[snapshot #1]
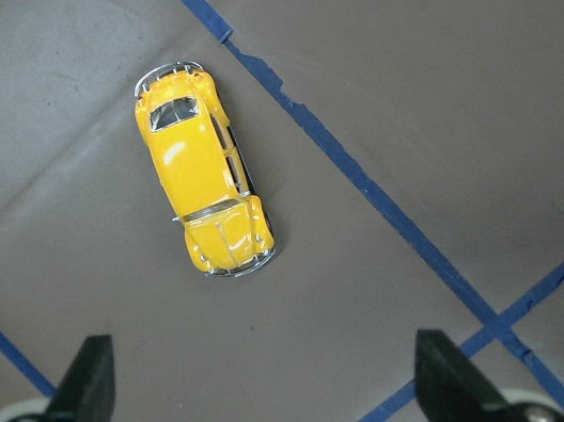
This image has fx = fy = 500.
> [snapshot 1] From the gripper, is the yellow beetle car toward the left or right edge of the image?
left
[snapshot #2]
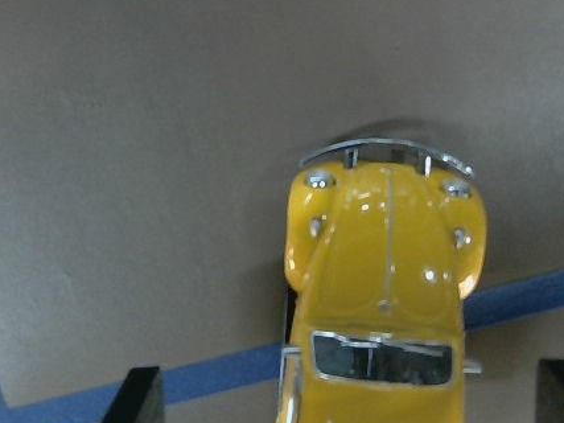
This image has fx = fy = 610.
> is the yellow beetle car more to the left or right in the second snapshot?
right
